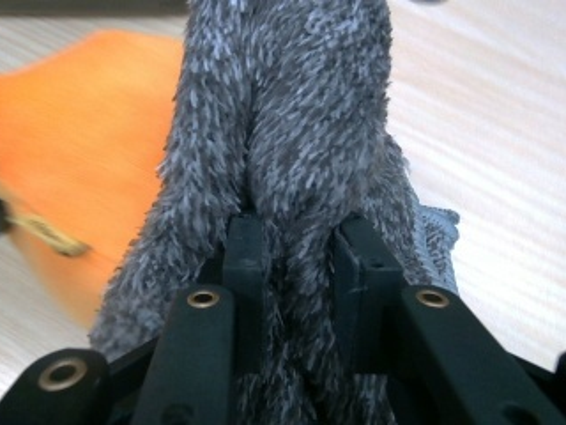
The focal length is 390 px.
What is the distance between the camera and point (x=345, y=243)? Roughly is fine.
About 8 centimeters.
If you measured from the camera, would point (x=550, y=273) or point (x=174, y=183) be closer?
Point (x=174, y=183).
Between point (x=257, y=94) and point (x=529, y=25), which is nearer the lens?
Point (x=257, y=94).
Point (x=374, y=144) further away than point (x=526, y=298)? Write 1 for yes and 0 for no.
0
